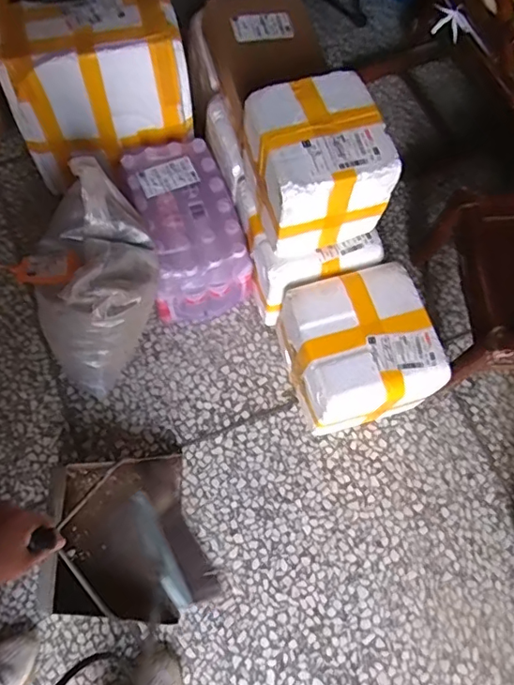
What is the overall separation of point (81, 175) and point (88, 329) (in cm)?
29.5

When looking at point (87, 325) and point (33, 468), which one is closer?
point (87, 325)

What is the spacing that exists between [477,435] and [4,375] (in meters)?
1.130

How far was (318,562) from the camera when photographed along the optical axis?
1.155m

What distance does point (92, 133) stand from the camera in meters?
1.220

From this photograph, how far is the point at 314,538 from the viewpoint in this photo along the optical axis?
1173mm

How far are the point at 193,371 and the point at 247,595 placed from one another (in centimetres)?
50.8

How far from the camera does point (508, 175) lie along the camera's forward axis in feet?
4.552

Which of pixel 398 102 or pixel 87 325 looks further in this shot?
pixel 398 102

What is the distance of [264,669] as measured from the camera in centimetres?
107.9

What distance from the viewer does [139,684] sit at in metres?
1.050

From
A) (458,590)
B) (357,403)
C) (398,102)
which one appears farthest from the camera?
(398,102)

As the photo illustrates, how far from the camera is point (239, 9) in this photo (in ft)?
3.628

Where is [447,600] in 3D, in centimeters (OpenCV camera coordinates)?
(40.7, 55.0, 113.9)

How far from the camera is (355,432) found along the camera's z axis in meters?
1.247

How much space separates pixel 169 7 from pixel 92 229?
49.5cm

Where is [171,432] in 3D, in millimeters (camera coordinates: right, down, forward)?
(-198, 206, 1229)

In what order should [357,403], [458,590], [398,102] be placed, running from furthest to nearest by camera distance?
1. [398,102]
2. [458,590]
3. [357,403]

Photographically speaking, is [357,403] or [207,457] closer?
[357,403]

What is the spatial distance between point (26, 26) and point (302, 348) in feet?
2.789

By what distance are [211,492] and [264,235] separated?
0.573 meters

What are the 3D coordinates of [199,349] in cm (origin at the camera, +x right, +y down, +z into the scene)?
(-14.1, 1.7, 130.5)

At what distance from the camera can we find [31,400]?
4.107 ft
